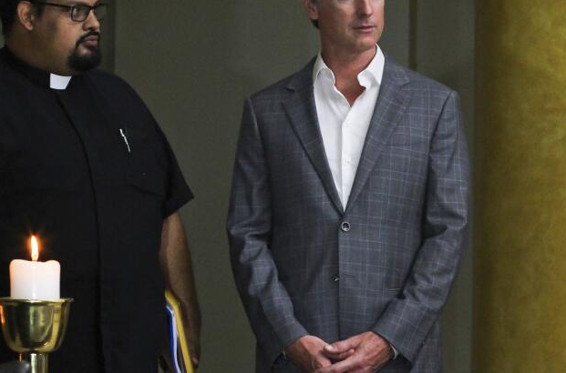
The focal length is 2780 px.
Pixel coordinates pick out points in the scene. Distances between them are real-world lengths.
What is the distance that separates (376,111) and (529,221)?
3.58 meters

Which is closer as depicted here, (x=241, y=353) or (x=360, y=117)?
(x=360, y=117)

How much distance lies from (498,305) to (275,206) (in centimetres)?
369

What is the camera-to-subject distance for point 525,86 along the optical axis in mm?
10538

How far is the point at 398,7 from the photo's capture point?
1703cm

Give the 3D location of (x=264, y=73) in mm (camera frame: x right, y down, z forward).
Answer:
(-115, -718, 17602)

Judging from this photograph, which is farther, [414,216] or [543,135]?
[543,135]

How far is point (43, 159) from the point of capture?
22.1 feet

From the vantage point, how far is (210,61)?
17700 millimetres

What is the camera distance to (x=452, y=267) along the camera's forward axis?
22.7 feet

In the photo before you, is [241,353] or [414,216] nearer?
[414,216]

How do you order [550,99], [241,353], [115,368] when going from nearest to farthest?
[115,368] < [550,99] < [241,353]

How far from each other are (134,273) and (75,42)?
59 centimetres

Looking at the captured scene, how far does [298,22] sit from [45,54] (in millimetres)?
10683

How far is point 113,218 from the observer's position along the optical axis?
6835mm

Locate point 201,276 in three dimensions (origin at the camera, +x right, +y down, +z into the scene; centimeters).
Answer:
(-52, 58, 1785)

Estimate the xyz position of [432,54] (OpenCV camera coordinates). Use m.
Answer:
(0.96, -0.85, 17.77)

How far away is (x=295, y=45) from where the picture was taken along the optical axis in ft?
57.5

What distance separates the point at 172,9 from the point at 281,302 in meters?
11.0

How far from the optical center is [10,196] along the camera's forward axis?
263 inches

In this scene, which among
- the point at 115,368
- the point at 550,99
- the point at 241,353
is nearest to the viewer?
the point at 115,368

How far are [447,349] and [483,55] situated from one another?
7111 mm

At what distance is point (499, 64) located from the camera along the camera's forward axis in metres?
10.7
